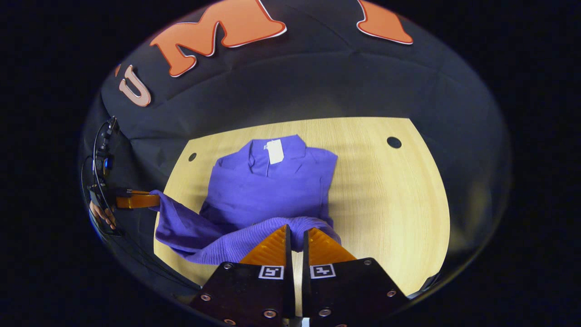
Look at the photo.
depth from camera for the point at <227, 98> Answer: 39.2 centimetres.
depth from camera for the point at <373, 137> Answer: 42.1 centimetres.
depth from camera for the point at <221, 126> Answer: 56.2 centimetres.
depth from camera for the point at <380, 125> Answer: 44.5 centimetres.
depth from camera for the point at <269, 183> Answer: 39.4 centimetres.
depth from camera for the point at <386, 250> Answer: 22.3 centimetres.
